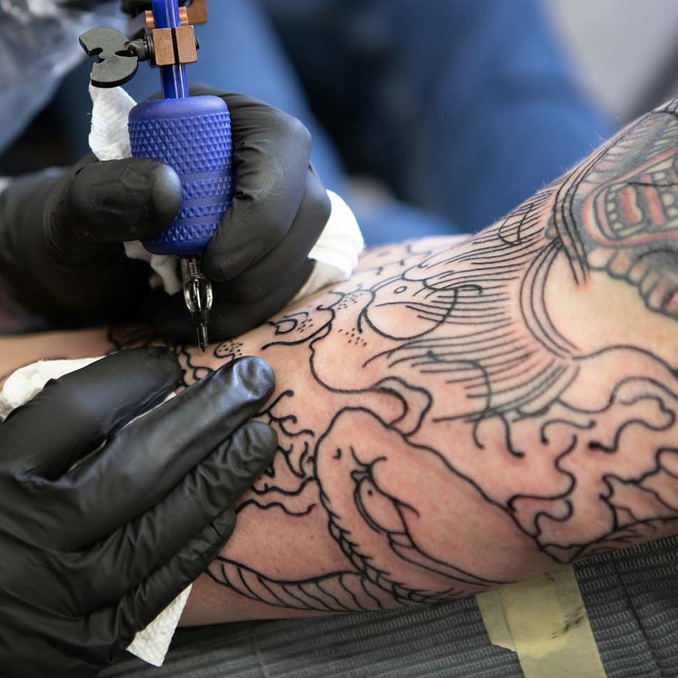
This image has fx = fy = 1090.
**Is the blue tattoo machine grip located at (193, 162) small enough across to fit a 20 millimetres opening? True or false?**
false

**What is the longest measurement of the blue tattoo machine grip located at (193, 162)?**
53 millimetres

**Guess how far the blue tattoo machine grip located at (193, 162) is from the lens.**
369 millimetres

